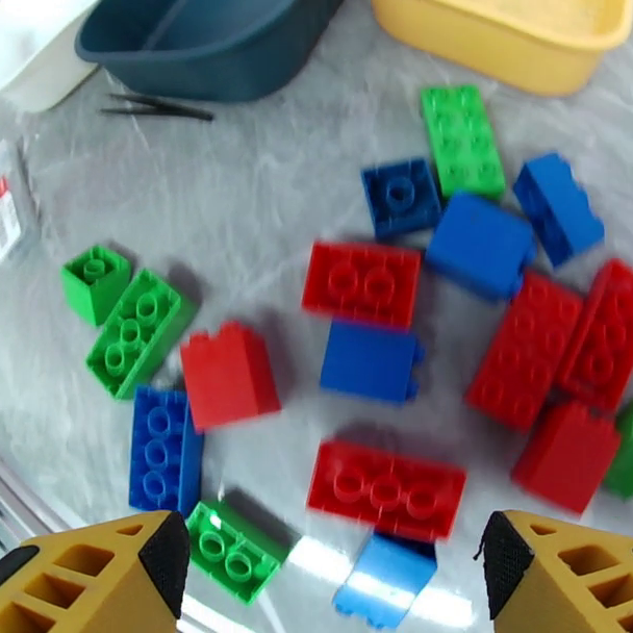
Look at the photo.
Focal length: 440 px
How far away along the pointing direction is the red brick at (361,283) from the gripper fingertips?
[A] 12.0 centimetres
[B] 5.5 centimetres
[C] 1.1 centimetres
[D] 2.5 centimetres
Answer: A
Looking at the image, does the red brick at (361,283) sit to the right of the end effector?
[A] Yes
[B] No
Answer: A
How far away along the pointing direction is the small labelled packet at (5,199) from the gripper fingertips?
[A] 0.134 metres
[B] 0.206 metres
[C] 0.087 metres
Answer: B
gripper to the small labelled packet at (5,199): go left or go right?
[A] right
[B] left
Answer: B
